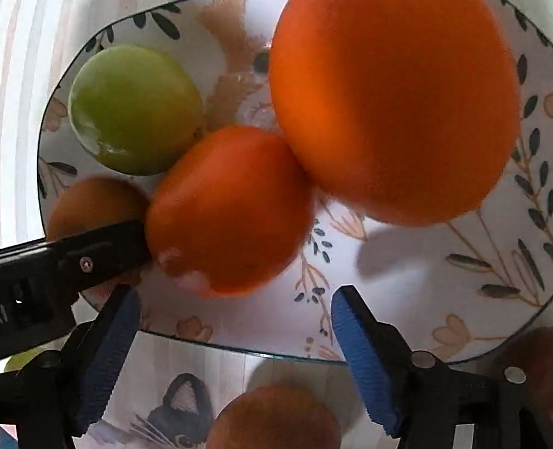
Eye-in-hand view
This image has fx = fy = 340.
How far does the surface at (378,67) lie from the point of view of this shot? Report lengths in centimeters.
6.6
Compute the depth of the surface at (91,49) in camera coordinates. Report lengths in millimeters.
142
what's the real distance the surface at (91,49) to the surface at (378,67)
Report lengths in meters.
0.151
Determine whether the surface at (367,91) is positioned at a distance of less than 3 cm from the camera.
No
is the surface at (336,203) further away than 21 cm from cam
No
